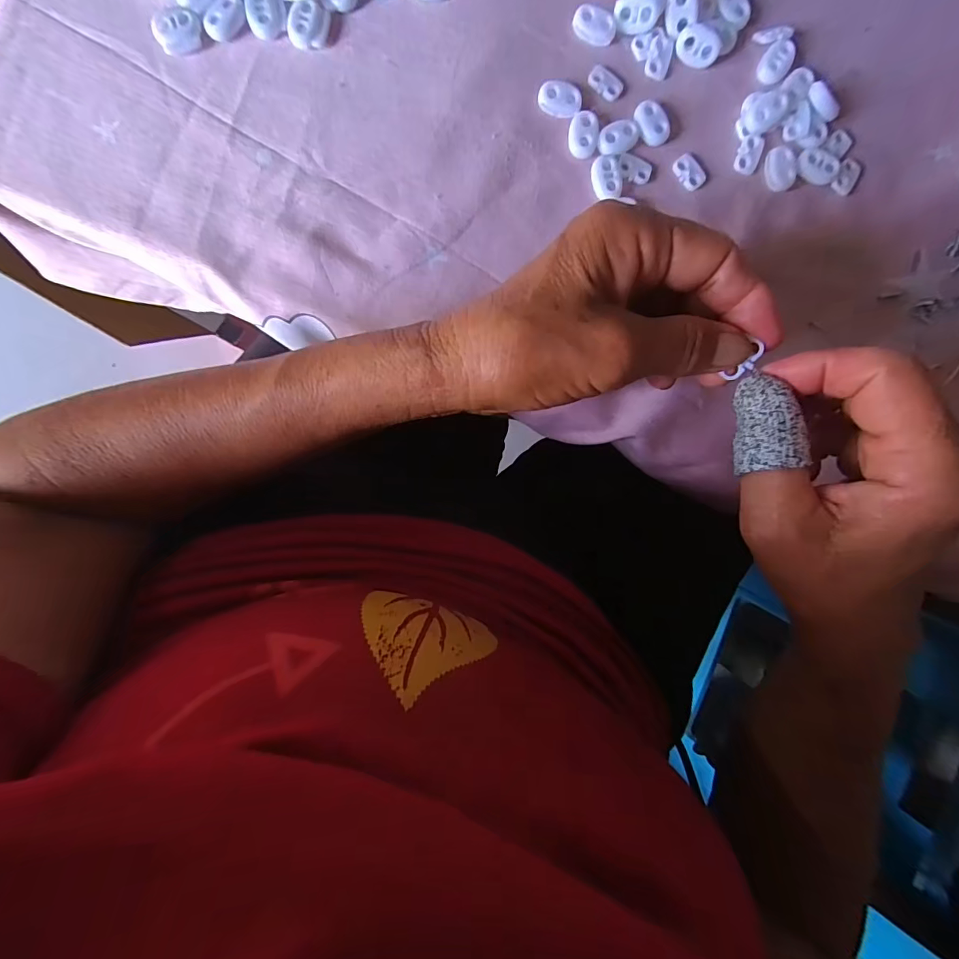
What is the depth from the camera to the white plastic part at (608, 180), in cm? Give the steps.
Edge pixels: (606, 155), (606, 199)
Physical size parallel to the image plane ≈ 2.3 cm
Size in the image = 199 − 155 = 44 px
Focal length ≈ 450 px
Depth = focal length × physical size / size in the image = 450 × 2.3 / 44 = 23.5 cm
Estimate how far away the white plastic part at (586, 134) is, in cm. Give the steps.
Edge pixels: (587, 110), (579, 159)
Physical size parallel to the image plane ≈ 2.6 cm
Size in the image = √((587 − 579)² + (159 − 110)²) = 50 px
Depth = focal length × physical size / size in the image = 450 × 2.6 / 50 = 23.4 cm
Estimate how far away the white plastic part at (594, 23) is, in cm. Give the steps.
Edge pixels: (571, 25), (616, 25)
Physical size parallel to the image plane ≈ 2.3 cm
Size in the image = 616 − 571 = 45 px
Depth = focal length × physical size / size in the image = 450 × 2.3 / 45 = 23.0 cm
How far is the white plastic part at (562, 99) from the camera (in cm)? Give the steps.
Edge pixels: (537, 99), (582, 99)
Physical size parallel to the image plane ≈ 2.3 cm
Size in the image = 582 − 537 = 45 px
Depth = focal length × physical size / size in the image = 450 × 2.3 / 45 = 23.0 cm
